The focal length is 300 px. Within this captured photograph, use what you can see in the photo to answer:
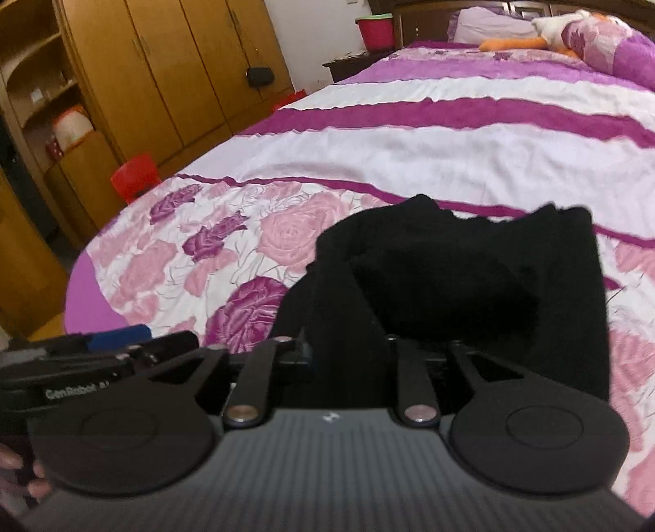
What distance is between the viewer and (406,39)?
1.569 metres

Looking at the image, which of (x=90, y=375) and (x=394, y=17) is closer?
(x=90, y=375)

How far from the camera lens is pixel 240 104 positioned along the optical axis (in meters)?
2.065

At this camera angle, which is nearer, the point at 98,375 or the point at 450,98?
the point at 98,375

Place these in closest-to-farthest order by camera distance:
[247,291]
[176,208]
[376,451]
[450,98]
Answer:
1. [376,451]
2. [247,291]
3. [176,208]
4. [450,98]

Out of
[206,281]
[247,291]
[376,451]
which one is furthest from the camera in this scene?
[206,281]

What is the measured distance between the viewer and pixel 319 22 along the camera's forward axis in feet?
6.273

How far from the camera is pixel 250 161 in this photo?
53.8 cm

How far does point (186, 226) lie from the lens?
408mm

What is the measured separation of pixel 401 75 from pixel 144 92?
1557mm

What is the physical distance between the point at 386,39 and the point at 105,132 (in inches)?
73.40

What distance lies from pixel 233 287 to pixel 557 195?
334 millimetres

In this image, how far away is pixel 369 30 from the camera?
5.226 ft

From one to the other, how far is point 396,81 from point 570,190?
2.625 ft

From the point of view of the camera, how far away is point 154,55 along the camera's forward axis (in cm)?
140.2

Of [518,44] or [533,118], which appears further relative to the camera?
[518,44]

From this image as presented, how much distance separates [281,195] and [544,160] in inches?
13.09

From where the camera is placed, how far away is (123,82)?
1297 mm

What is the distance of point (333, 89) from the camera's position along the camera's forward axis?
0.954m

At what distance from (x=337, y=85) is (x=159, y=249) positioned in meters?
0.908

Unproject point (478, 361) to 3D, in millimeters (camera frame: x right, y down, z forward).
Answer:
(43, 32, 78)

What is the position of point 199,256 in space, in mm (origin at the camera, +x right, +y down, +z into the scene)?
(-155, 4, 336)

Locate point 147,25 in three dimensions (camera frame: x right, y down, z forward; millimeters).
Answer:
(-1190, -1472, 1272)
